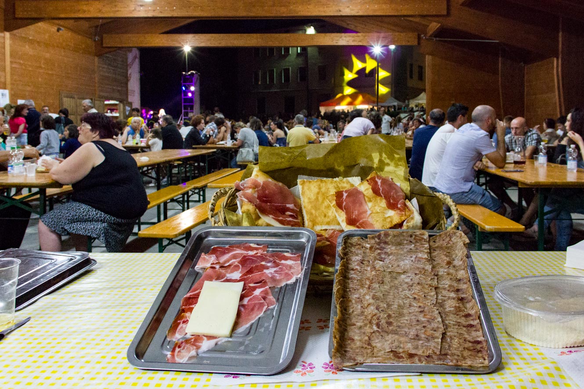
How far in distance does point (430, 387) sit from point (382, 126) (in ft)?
38.5

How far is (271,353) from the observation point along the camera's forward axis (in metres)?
0.86

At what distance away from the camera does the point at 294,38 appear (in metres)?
13.9

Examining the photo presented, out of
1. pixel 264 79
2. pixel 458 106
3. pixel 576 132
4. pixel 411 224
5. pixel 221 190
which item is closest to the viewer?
pixel 411 224

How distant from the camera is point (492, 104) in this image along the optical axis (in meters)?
13.1

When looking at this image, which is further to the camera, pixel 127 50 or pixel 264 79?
pixel 264 79

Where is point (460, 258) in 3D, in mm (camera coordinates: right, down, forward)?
(353, 135, 1005)

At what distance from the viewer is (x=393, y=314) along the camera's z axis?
875mm

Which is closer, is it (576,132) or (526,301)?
(526,301)

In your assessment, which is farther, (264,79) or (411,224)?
(264,79)

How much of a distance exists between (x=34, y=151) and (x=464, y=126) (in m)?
4.11

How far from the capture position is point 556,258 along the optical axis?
1.51 meters

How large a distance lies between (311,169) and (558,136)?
22.9 feet

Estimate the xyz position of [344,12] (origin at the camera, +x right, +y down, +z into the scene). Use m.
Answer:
(1.09, -3.74, 9.89)

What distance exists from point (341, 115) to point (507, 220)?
55.8 ft

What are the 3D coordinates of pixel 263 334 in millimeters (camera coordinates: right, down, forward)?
(-54, 264, 903)

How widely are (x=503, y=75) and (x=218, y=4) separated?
25.4 feet

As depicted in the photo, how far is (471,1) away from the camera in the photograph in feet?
32.0

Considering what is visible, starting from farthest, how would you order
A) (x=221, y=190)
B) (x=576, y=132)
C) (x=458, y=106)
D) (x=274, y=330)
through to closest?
1. (x=458, y=106)
2. (x=576, y=132)
3. (x=221, y=190)
4. (x=274, y=330)

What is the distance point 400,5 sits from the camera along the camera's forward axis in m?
9.80

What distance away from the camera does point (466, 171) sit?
13.2ft

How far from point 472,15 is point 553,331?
1068 centimetres

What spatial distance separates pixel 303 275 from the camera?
1.04m
